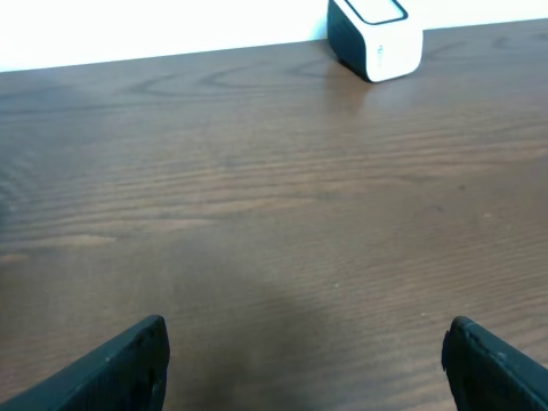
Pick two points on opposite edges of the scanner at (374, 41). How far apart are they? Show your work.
Real size: about 12.9 cm
Endpoints: (328, 41), (422, 41)
Size in the image = 422 - 328 = 94 px
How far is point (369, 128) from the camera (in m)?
0.397
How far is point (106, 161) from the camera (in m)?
0.353
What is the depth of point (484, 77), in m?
0.487
